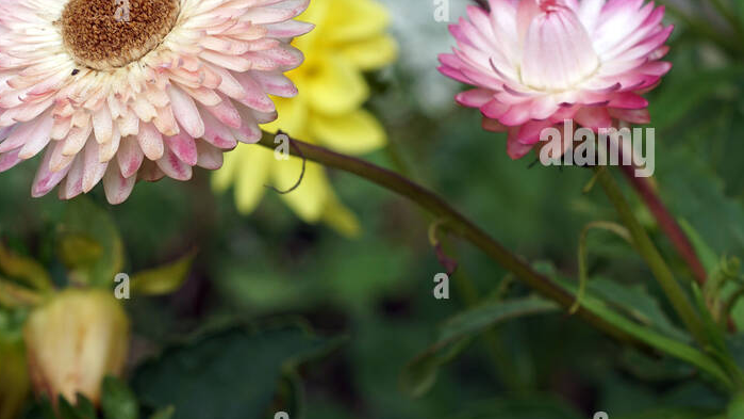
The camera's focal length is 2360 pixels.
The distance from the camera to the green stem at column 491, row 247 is 0.41 metres.
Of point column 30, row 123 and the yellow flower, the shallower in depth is point column 30, row 123.
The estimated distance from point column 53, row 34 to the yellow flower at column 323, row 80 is 0.15 metres.
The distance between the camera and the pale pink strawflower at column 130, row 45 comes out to 0.38 metres.
